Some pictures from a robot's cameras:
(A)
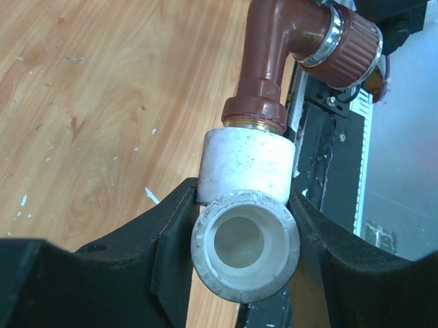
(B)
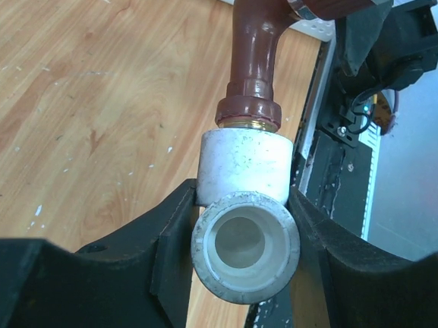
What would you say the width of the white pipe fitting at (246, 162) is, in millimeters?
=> ~28 millimeters.
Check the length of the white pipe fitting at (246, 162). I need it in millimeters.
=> ~57 millimeters.
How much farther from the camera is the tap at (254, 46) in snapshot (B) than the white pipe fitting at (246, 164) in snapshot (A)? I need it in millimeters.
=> 20 millimeters.
